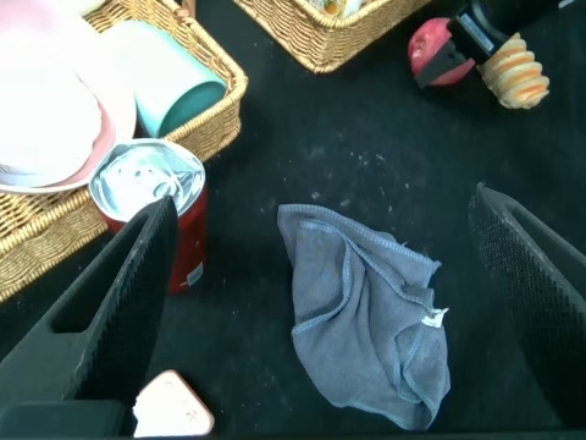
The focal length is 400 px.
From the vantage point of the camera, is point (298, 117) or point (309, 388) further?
point (298, 117)

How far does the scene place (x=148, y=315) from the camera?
0.316 ft

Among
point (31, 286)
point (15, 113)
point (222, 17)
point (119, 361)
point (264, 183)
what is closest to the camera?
point (119, 361)

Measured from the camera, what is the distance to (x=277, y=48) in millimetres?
445

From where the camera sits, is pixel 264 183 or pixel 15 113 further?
pixel 264 183

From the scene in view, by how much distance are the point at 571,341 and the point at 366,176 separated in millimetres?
332

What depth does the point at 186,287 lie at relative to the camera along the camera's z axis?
325 millimetres

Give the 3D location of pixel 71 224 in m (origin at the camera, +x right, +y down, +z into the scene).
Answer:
(-0.164, 0.003, 0.290)

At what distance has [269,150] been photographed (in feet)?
1.287

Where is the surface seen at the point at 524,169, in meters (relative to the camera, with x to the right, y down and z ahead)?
(0.264, -0.058, 0.447)

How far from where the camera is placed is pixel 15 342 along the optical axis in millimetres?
293

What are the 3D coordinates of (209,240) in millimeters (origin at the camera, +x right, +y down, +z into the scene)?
(-74, 18, 348)

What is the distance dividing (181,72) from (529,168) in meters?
0.389

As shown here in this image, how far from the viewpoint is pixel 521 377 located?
0.356m

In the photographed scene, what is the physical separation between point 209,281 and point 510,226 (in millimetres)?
273

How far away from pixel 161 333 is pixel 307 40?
12.64 inches

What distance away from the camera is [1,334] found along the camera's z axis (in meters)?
0.294

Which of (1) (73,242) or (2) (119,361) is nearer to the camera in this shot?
(2) (119,361)

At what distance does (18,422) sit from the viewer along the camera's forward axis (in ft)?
0.189

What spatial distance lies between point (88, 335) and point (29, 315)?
0.945ft

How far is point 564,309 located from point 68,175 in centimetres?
30.9

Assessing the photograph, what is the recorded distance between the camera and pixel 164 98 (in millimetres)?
309

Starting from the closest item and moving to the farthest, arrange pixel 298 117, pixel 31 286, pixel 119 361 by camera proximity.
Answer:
pixel 119 361 < pixel 31 286 < pixel 298 117
